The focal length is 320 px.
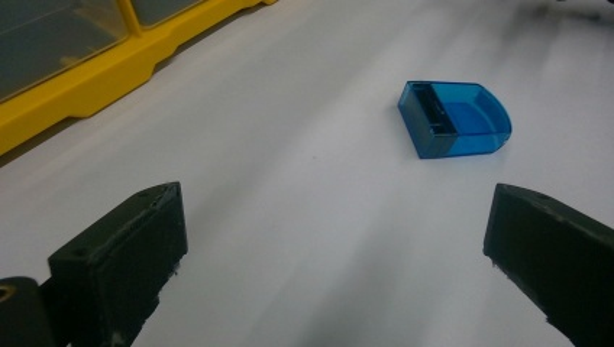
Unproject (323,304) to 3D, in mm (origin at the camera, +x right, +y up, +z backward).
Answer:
(7, -60, -143)

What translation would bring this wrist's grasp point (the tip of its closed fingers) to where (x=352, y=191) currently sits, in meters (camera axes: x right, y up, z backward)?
(0.016, -0.003, -0.067)

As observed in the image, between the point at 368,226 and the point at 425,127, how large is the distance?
72 millimetres

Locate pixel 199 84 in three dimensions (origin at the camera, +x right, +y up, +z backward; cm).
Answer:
(-7.8, 6.5, -22.7)

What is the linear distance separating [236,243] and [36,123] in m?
0.14

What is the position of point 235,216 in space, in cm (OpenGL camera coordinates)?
(-3.8, -2.2, -16.7)

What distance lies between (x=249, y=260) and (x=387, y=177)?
93 mm

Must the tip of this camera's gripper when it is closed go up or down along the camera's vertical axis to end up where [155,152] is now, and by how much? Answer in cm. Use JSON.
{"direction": "up", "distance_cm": 2.0}

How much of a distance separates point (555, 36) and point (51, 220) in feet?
1.38

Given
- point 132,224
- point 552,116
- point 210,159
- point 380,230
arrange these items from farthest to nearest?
point 552,116 → point 210,159 → point 380,230 → point 132,224

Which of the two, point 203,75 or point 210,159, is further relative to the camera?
point 203,75

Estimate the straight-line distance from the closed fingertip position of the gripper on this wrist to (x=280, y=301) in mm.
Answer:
62

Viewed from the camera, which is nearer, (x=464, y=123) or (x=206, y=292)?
(x=206, y=292)

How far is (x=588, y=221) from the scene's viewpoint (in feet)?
0.23

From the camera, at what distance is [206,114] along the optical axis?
8.25 inches

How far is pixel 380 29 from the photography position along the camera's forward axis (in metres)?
0.29

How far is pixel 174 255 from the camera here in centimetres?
8.1

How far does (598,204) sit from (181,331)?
9.34 inches

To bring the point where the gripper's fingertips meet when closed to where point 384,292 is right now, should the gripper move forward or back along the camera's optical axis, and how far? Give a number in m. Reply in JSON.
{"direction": "forward", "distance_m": 0.034}

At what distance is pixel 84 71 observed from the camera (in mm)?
191

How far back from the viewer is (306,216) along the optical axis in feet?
0.55

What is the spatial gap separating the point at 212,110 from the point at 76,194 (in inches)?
3.63

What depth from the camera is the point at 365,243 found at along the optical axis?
0.530 feet

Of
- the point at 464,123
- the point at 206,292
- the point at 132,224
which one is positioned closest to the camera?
the point at 132,224

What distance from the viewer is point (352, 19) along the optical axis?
11.66 inches

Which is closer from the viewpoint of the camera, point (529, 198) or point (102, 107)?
point (529, 198)

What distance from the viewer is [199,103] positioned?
216mm
